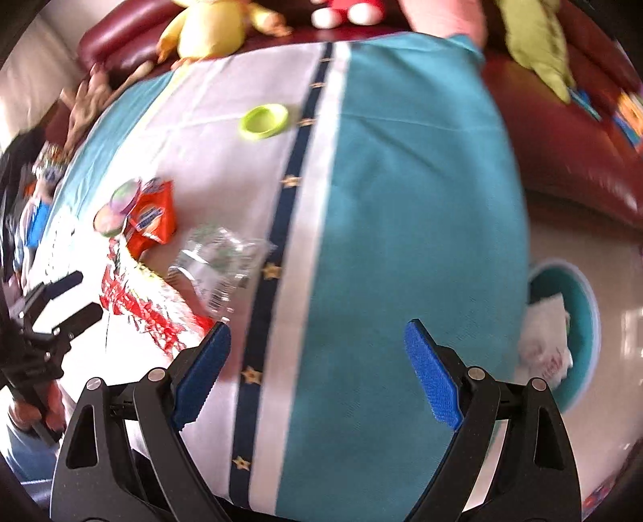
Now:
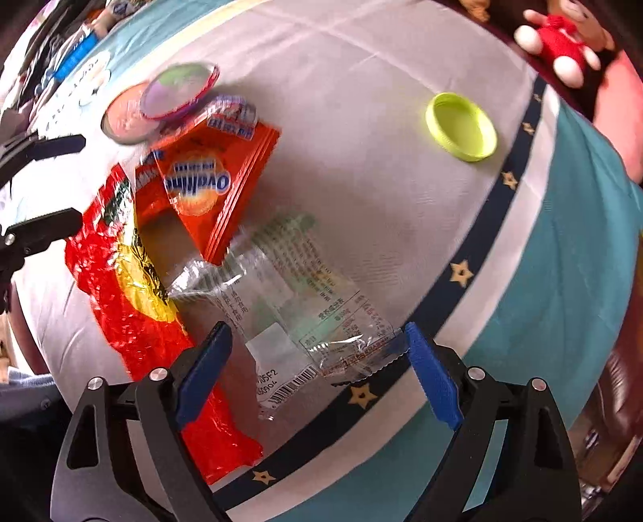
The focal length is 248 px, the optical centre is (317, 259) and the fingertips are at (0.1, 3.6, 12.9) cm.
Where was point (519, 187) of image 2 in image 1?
[317, 120]
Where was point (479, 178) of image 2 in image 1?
[284, 135]
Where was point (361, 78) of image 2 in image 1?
[208, 137]
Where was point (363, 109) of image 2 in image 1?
[213, 151]
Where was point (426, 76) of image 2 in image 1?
[240, 110]
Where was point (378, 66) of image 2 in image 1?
[213, 125]
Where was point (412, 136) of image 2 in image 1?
[238, 146]
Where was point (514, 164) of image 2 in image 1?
[309, 111]
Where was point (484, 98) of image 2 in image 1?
[279, 93]
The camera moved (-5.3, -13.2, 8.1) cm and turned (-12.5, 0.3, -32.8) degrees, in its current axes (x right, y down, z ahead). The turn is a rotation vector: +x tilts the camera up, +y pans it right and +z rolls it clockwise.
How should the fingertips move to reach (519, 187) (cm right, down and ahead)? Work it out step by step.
Same point in image 1: (317, 120)
Lens distortion: large, but it mostly cancels out here
Corrected for the turn = (317, 120) rotated by (12.5, -0.3, 32.8) degrees = (420, 68)
Parallax in y = 68 - 187 = -119 px
Pixels from centre = 68 - 259 = -191 px
Depth = (focal length * move down - pixels from centre * move ahead) / parallax = (248 * (-13.2) - (-191) * 8.1) / (-119) = (-3273.6 - (-1547.1)) / (-119) = -1726.5 / (-119) = 14.5 cm
Right of the camera ~ 16.3 cm
Down from the camera ~ -5.9 cm
Offset = (right, down, depth) - fingertips = (16.3, -5.9, 14.5) - (0.1, 3.6, 12.9) = (16.2, -9.5, 1.6) cm
Between the fingers? no
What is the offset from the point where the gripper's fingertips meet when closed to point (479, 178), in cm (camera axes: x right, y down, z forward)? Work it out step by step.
Same point in image 1: (284, 135)
Lens distortion: too large to triangulate
Depth by eye ~ 13.6 cm
Right of the camera ~ 11.0 cm
Down from the camera ~ -5.6 cm
Offset = (right, down, depth) - fingertips = (11.0, -5.6, 13.6) - (0.1, 3.6, 12.9) = (10.9, -9.2, 0.7) cm
Between the fingers? no
